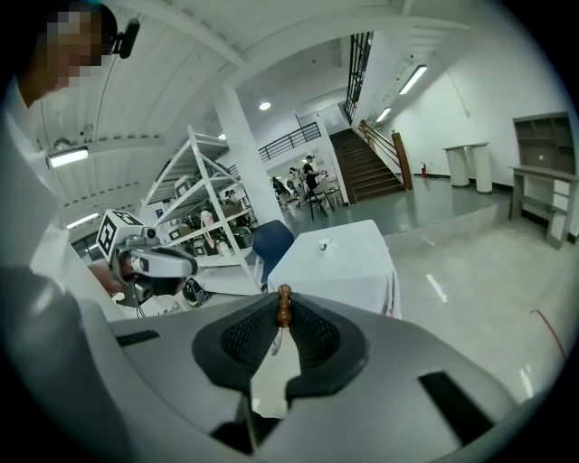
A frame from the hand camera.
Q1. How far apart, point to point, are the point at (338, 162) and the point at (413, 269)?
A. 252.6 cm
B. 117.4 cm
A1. A

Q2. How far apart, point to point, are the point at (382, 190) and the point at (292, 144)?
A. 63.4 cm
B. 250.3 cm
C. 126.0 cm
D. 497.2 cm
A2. D

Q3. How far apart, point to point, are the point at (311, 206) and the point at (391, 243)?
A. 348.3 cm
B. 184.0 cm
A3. B

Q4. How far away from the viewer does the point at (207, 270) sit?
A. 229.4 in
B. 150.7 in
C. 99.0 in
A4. C

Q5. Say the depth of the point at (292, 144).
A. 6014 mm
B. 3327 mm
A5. A

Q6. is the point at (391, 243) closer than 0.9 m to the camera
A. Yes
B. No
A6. B

